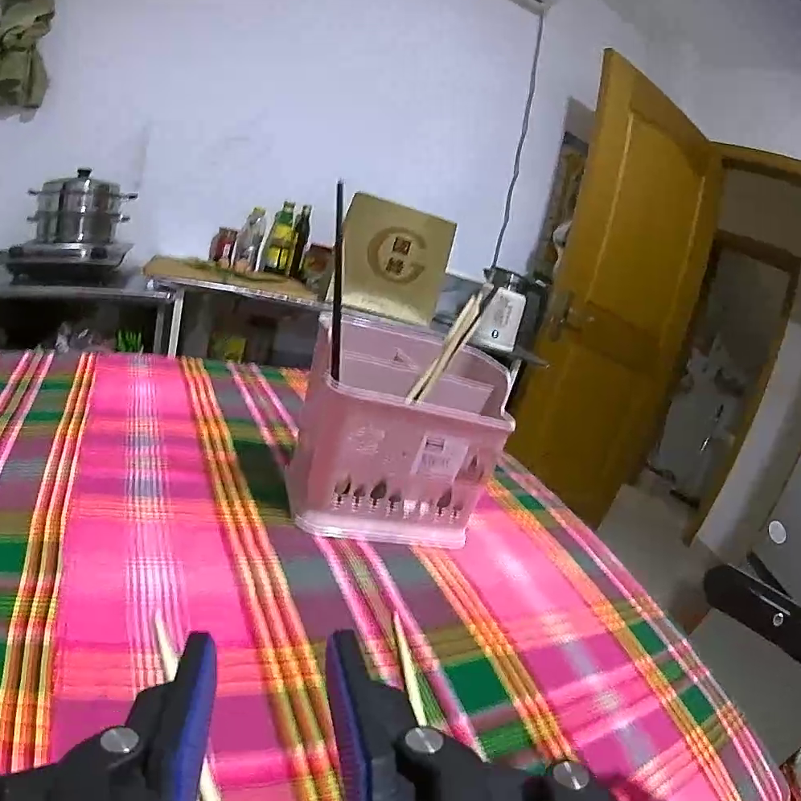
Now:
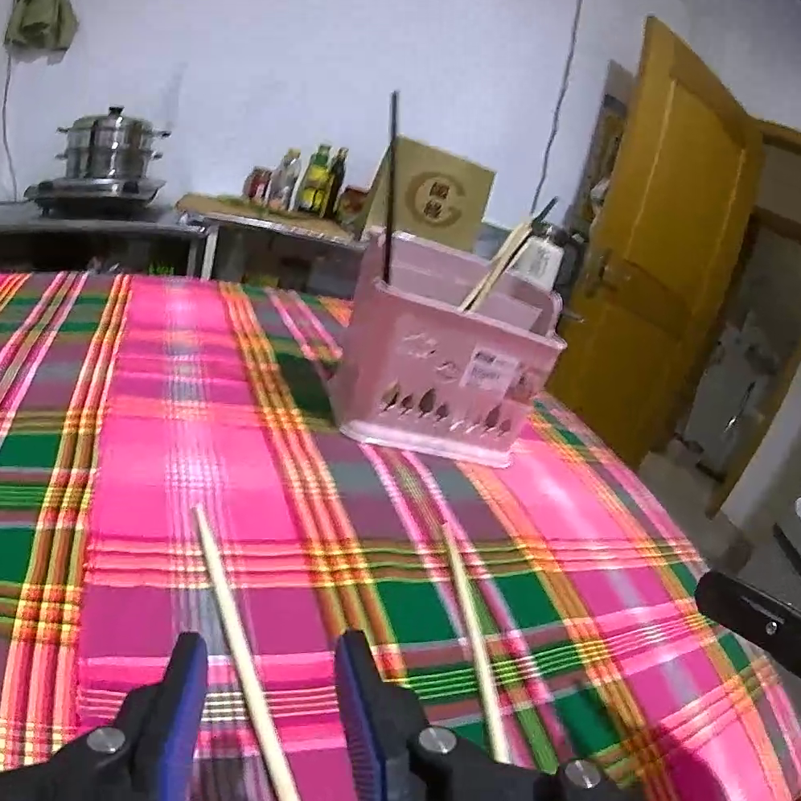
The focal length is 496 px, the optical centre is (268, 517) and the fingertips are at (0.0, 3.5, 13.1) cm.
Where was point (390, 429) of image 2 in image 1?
[344, 519]
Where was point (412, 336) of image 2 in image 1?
[360, 431]
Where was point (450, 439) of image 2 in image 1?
[404, 524]
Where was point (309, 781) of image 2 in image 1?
out of view
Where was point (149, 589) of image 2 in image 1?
[112, 699]
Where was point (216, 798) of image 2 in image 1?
out of view
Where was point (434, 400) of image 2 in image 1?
[386, 489]
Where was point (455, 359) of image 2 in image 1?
[405, 449]
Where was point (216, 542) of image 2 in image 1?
[174, 650]
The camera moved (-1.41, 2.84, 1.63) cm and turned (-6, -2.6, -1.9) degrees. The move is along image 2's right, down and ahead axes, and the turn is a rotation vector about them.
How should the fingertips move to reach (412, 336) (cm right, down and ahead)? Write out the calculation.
In image 1: (360, 431)
Lens distortion: too large to triangulate
Depth: about 29.3 cm
Right of the camera: about 9.2 cm
Down from the camera: about -11.6 cm
Offset = (right, down, depth) - fingertips = (9.2, -11.6, 29.3) - (0.0, 3.5, 13.1) = (9.2, -15.1, 16.2) cm
If I closed now, would that point be between the fingertips? no
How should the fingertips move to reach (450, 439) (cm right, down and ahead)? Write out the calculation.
In image 1: (404, 524)
Lens distortion: too large to triangulate
Depth: about 34.5 cm
Right of the camera: about 13.5 cm
Down from the camera: about -5.8 cm
Offset = (right, down, depth) - fingertips = (13.5, -5.8, 34.5) - (0.0, 3.5, 13.1) = (13.5, -9.3, 21.4) cm
If I closed now, would that point be between the fingertips? no
